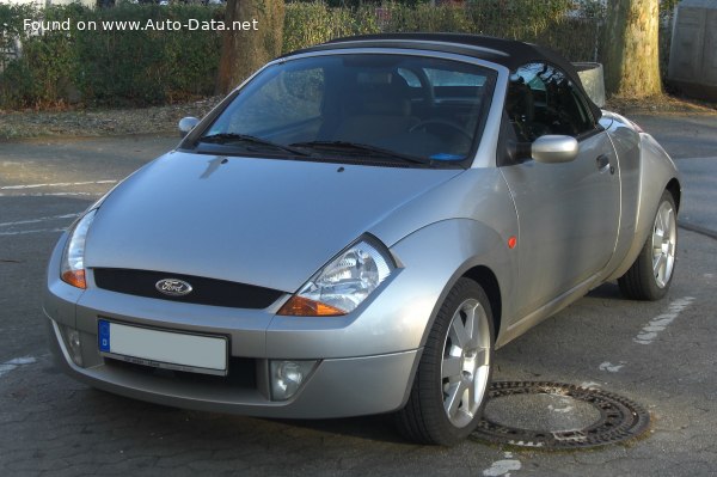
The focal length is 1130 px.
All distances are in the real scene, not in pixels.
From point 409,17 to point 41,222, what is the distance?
10.8 meters

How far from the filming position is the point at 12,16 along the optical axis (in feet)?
53.4

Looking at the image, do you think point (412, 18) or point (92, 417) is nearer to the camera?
point (92, 417)

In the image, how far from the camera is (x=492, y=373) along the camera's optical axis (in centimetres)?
508

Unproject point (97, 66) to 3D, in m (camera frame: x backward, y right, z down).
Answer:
(-17.31, -4.00, -2.64)

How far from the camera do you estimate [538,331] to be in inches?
244

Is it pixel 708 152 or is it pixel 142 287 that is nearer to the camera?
pixel 142 287

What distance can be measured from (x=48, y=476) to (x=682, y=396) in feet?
9.24

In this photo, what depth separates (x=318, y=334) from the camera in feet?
13.1

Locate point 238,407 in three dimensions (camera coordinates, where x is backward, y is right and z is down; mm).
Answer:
(-4082, -434, 609)

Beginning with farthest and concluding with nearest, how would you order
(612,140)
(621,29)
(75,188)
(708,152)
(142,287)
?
(621,29)
(708,152)
(75,188)
(612,140)
(142,287)

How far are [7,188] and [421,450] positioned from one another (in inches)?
289

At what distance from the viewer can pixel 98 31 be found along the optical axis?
56.2ft

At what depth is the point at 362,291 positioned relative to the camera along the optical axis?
4.12 meters

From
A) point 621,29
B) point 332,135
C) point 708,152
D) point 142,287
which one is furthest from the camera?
point 621,29

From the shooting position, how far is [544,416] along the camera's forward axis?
4852mm

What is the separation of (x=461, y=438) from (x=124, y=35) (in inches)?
551

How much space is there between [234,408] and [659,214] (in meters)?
3.60

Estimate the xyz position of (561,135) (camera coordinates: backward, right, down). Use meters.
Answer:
(-5.29, 0.95, -0.48)

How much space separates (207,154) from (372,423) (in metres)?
1.48

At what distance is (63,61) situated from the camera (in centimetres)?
1697

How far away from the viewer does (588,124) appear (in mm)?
6172
